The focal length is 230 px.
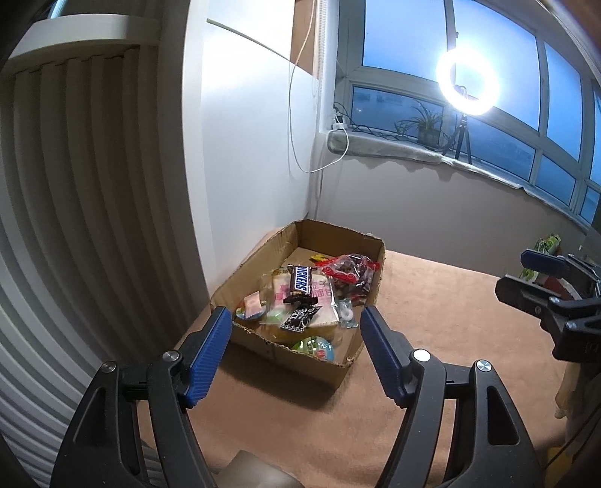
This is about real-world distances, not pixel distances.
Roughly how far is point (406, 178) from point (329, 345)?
2.352 feet

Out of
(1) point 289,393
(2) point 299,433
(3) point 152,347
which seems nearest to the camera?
(2) point 299,433

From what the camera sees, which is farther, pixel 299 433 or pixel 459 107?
pixel 459 107

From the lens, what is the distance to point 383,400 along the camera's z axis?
0.676 ft

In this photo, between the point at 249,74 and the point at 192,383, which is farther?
the point at 249,74

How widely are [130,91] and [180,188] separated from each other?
159 millimetres

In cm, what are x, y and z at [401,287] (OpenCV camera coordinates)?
(18.4, 6.6, 37.3)

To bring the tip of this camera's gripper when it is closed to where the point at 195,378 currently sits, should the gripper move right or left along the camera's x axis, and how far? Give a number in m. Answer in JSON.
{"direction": "left", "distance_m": 0.035}

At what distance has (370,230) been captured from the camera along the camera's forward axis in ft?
2.92

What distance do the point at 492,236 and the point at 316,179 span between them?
79.0 cm

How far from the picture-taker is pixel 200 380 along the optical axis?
6.8cm

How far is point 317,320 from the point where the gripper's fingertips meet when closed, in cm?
13.5

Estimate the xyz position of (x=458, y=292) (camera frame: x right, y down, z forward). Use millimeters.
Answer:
(312, 82, 361)

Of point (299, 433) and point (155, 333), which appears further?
point (155, 333)

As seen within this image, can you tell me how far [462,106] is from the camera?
0.57m

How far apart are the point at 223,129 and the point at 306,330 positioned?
27.9cm

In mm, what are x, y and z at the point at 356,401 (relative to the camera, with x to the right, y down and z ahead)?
(65, 165, 207)

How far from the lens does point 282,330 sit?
246 millimetres

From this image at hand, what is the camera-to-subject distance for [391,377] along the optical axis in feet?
0.23

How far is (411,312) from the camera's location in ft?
1.06

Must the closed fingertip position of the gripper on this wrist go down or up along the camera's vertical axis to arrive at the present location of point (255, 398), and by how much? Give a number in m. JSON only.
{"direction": "down", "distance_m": 0.124}

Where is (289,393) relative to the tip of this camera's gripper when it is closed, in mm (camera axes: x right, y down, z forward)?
(-8, 121, 84)

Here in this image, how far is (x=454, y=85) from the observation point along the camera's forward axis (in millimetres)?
572

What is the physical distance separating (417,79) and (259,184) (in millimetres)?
1409

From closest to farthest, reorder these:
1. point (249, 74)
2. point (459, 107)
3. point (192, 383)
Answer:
point (192, 383), point (249, 74), point (459, 107)

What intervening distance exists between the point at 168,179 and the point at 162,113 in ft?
0.26

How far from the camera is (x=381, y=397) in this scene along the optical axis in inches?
8.22
